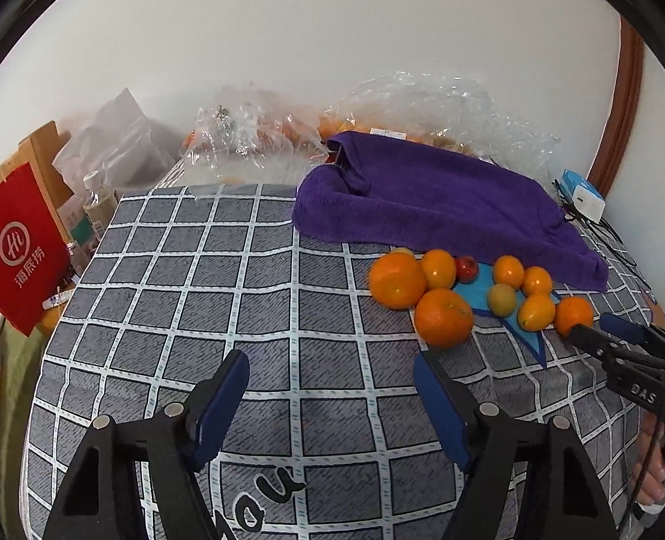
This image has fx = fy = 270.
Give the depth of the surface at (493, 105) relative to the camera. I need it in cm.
39.9 cm

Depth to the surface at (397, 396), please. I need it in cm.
14.2 cm

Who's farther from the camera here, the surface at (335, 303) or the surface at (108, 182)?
The surface at (108, 182)

